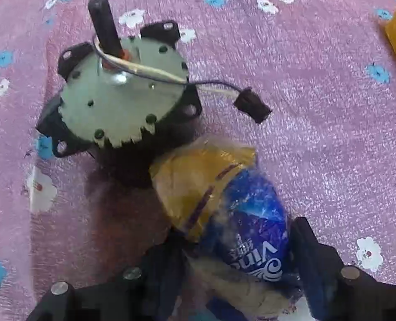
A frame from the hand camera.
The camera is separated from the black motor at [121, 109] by 9 centimetres.
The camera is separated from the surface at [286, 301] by 10 centimetres.
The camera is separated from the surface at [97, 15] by 8 centimetres.
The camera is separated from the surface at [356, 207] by 13 centimetres.
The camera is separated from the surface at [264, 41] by 17 centimetres.
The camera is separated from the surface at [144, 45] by 10 centimetres.
